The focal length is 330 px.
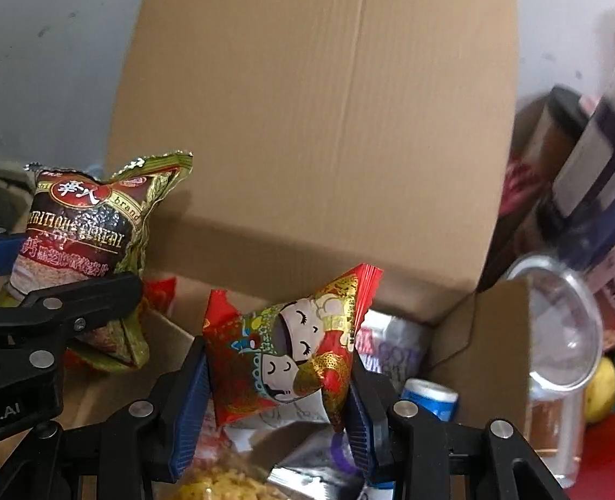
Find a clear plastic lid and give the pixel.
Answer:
(556,325)

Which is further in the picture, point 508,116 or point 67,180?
point 508,116

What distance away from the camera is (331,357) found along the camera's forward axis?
0.283 ft

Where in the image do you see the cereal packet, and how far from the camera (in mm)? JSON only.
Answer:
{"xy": [86, 239], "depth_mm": 103}

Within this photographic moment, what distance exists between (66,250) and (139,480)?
87 mm

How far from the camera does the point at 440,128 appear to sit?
0.143 metres

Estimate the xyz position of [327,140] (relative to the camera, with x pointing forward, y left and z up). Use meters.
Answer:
(0.154, -0.010, 0.052)

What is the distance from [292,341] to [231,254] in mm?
116

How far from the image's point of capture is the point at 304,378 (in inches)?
3.31

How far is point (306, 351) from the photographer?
0.285ft

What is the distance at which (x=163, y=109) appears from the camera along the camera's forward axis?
0.162 metres

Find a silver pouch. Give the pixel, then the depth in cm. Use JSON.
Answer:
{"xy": [312, 472], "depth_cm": 15.4}

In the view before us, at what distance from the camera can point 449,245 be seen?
156 millimetres

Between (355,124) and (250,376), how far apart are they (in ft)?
0.391

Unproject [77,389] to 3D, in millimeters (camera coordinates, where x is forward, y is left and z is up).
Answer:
(183, 163, -101)

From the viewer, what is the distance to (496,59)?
12.9cm

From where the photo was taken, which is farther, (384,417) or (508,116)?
(508,116)

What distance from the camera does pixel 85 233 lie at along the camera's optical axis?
0.335ft

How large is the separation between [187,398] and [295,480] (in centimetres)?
11.8
